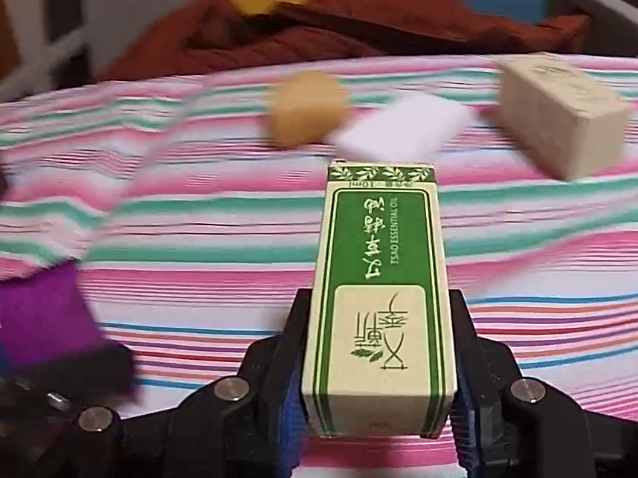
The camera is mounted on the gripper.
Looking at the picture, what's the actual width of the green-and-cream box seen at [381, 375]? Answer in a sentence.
Measured across, the green-and-cream box seen at [381, 375] comes to 1.2 inches.

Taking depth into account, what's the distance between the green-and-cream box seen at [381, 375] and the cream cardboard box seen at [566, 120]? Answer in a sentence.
From the green-and-cream box seen at [381, 375] to the cream cardboard box seen at [566, 120] it is 9.0 inches.

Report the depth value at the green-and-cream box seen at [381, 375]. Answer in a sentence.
In camera coordinates, the green-and-cream box seen at [381, 375] has a depth of 3.3 inches.

